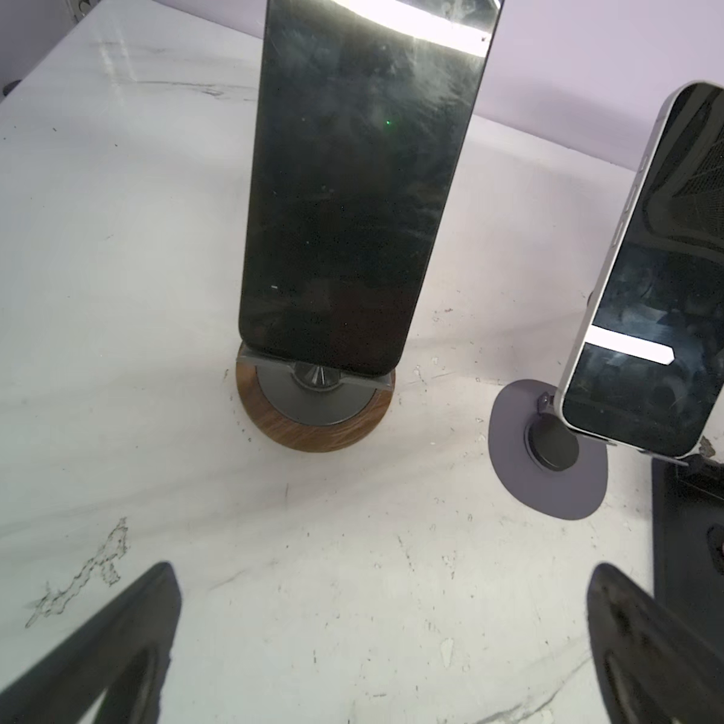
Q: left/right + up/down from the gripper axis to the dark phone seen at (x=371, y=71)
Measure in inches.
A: The gripper should go 0.1 inches left and 4.2 inches up.
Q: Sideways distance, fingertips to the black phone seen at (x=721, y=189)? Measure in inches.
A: My estimate is 5.7 inches right.
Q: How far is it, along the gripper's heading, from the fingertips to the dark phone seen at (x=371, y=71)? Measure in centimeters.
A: About 9.8 centimeters along the axis.
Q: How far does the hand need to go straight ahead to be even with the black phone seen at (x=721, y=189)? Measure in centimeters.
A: 12.3 centimeters ahead.
